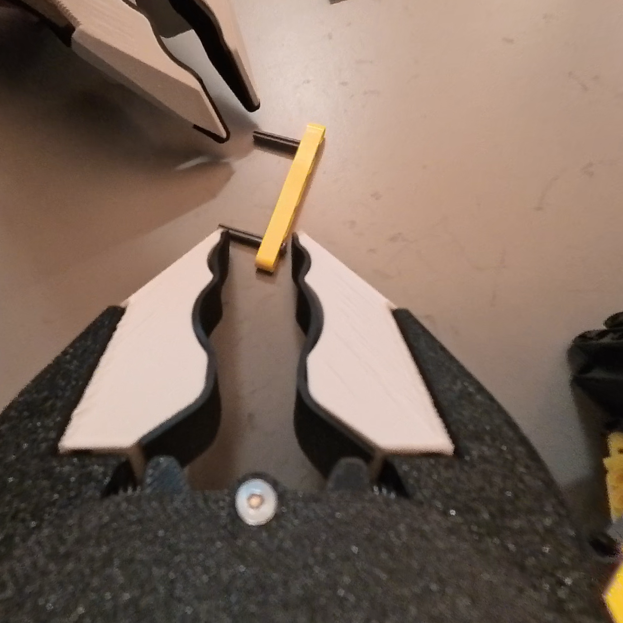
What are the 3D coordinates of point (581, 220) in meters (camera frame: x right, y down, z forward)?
(0.108, -0.039, 0.161)

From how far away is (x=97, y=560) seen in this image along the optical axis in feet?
0.153

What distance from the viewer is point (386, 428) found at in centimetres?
7.2

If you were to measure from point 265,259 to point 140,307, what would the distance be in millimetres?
67

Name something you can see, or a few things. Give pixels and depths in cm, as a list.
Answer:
- yellow beam [292,197]: 15.3 cm

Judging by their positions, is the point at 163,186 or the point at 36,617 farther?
the point at 163,186

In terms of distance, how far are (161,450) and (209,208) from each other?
0.391 feet

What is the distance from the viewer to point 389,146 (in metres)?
0.164

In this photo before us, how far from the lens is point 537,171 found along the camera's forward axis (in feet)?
0.538

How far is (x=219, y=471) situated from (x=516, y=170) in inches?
6.85

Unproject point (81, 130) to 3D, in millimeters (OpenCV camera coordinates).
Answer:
(-117, -92, 161)

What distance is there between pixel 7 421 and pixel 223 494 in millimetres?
43

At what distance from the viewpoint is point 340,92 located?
0.168m

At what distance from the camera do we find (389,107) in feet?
0.549

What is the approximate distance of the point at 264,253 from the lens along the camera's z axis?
0.149 metres

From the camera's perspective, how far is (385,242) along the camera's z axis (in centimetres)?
15.8
